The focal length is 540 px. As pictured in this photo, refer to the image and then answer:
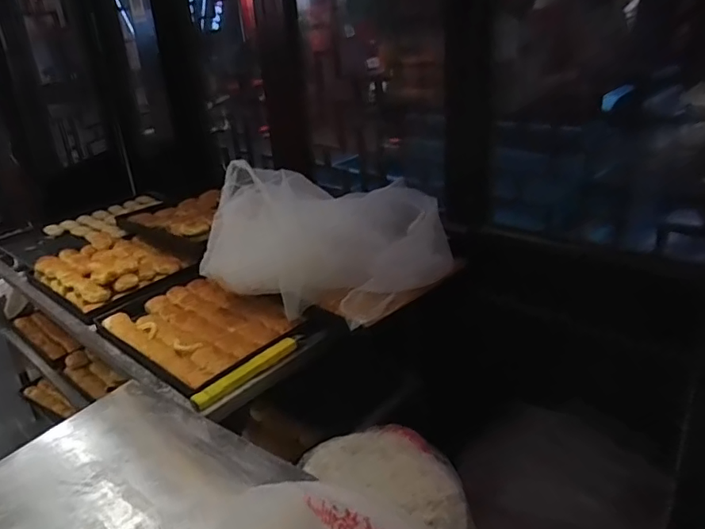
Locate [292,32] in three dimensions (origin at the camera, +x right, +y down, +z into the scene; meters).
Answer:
(-0.171, -0.654, 1.482)

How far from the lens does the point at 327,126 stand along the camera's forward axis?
5.089 ft

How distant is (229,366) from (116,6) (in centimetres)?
193.9

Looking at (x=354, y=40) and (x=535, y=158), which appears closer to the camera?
(x=535, y=158)

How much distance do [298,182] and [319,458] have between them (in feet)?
1.939

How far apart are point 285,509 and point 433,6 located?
44.59 inches

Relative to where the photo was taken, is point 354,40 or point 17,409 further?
point 17,409

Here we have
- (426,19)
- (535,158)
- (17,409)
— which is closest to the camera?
(535,158)

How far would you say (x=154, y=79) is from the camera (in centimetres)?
194.3

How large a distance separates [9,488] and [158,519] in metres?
0.238

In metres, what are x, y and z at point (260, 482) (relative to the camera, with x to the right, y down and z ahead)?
(-0.128, 0.300, 0.744)

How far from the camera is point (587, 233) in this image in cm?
115.2

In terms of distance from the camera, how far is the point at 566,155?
1.126 metres

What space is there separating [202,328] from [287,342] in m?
0.204

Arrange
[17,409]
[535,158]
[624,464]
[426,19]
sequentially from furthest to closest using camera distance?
1. [17,409]
2. [426,19]
3. [535,158]
4. [624,464]

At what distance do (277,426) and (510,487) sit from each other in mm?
584

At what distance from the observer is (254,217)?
3.983 ft

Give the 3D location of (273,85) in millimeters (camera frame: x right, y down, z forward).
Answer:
(-239, -542, 1590)

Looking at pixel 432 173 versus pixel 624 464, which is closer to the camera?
pixel 624 464

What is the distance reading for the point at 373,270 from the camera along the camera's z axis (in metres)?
1.119

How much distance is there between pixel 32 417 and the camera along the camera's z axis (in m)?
2.009

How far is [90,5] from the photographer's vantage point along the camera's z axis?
2171mm

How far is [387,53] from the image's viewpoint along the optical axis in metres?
1.398
